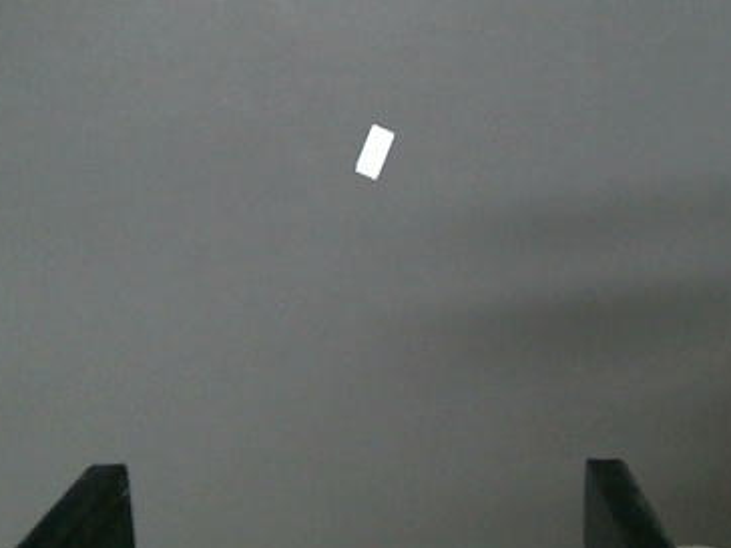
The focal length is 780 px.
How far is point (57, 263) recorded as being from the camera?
24.39 inches

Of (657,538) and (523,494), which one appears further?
(523,494)

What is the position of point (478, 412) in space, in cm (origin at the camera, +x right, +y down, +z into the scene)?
(9.1, 11.0, 62.7)

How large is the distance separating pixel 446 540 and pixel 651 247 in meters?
0.30

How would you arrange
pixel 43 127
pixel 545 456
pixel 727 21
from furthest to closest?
1. pixel 545 456
2. pixel 43 127
3. pixel 727 21

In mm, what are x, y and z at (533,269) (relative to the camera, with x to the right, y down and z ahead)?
(127, -3, 587)

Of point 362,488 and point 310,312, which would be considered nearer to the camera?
point 310,312

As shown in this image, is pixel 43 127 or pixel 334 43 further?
pixel 43 127

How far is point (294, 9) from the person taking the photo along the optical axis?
0.55 metres

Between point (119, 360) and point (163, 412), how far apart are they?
0.182 ft

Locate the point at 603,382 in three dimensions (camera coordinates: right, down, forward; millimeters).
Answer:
(187, 85, 610)

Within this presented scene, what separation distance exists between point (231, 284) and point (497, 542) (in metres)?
0.31

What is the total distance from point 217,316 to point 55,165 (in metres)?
0.17

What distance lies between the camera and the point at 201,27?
1.817ft

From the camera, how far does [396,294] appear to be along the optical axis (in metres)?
0.60

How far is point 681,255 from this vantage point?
57.4 cm

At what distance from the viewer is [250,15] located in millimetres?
548

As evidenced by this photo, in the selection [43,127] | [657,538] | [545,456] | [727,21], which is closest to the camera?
[657,538]

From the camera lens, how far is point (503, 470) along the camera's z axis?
0.64 metres

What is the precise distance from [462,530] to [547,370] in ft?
0.52

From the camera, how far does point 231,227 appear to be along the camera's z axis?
23.55 inches

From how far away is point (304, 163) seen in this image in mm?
578

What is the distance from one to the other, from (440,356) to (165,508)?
0.887 ft
